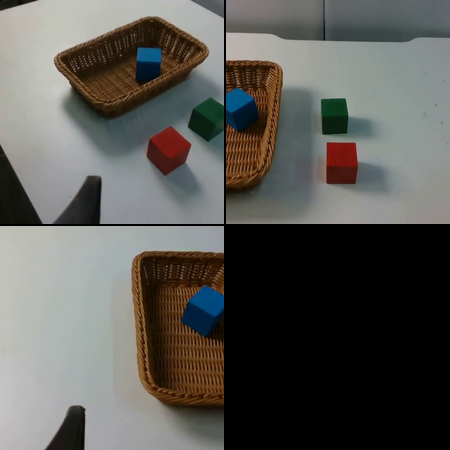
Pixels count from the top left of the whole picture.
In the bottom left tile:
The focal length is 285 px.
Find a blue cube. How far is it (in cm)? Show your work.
Position in the image: (205, 310)
Opposite edges: (193, 328), (215, 291)
Span in pixels = sqrt((215 - 193)**2 + (328 - 291)**2) = 43 px
Real span ~ 7.0 cm
Distance = focal length * real span / span in pixels = 285 * 7.0 / 43 = 46.4 cm
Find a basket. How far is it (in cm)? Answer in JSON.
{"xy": [137, 319], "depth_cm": 45.4}
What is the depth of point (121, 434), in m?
0.406
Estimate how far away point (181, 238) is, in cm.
68.5
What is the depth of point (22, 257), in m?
0.660
